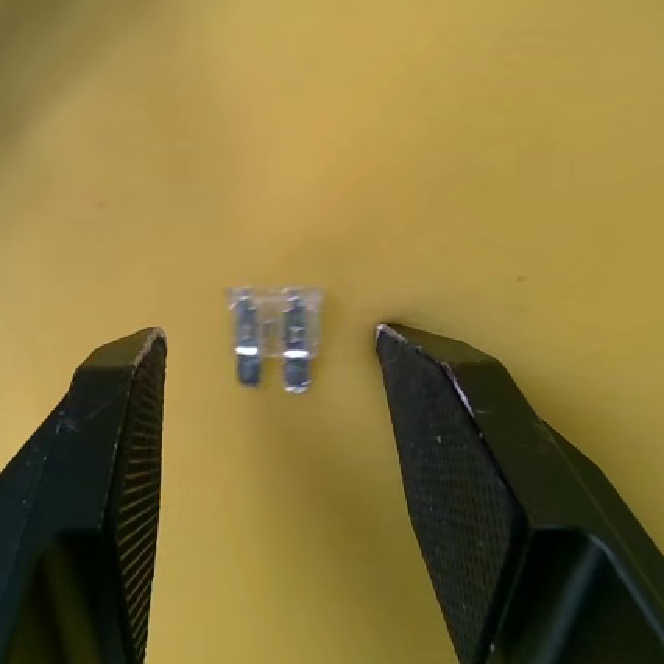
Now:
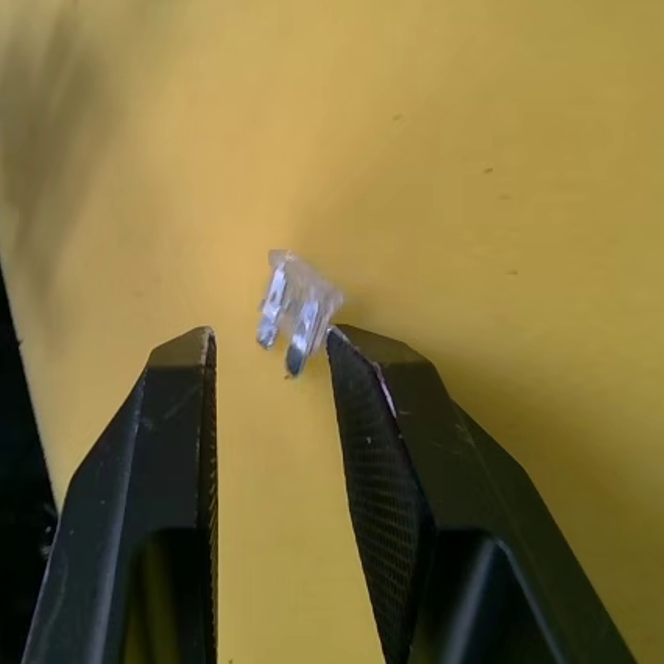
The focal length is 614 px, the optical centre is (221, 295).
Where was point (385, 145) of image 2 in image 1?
[448, 173]
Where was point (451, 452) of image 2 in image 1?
on the gripper
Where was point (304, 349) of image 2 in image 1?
moved
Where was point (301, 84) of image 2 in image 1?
[373, 55]
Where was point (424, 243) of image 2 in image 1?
[453, 292]
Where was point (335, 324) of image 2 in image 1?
moved
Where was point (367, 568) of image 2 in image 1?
on the gripper
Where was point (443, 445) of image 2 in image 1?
on the gripper
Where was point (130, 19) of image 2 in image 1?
out of view
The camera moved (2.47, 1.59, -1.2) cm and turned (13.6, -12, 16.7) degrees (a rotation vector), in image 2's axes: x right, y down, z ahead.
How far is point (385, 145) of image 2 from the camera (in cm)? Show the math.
Same point in image 1: (448, 173)
Lens distortion: small
Without the rotation = (448, 173) rotated by (-13.6, 12, -16.7) degrees = (569, 231)
Parallax in x = 569 - 385 = 184 px
Pixels from centre = 569 - 221 = 348 px
Depth = (focal length * move right - pixels from centre * move ahead) / parallax = (614 * 2.47 - 348 * (-1.2)) / 184 = (1516.58 - (-417.6)) / 184 = 1934.18 / 184 = 10.5 cm
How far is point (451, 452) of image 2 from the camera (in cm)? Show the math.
Same point in image 1: it moves with the camera, so can't triangulate
Depth by eye ≈ 6.5 cm
